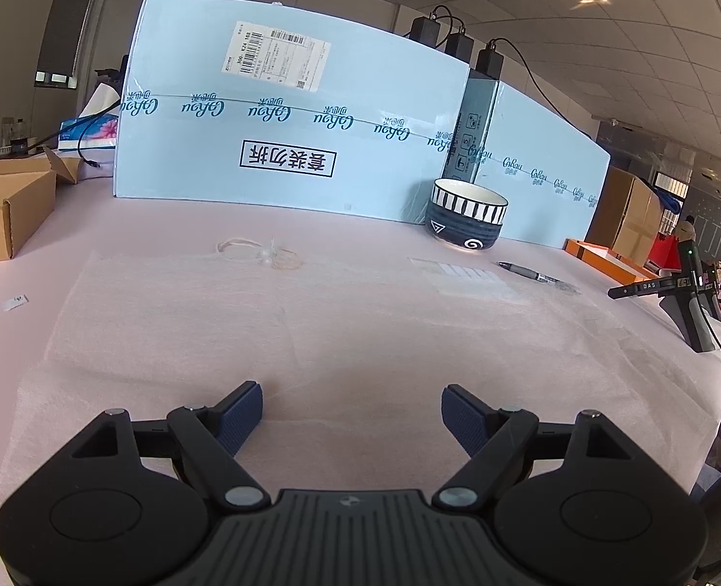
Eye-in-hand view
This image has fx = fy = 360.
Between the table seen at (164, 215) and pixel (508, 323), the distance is 37.8 cm.
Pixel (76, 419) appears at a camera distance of 11.4 cm.
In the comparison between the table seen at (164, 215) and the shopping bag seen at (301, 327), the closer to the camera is the shopping bag.
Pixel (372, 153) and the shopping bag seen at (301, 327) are 35.4 cm apart.
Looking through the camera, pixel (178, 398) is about 14.7 cm away.
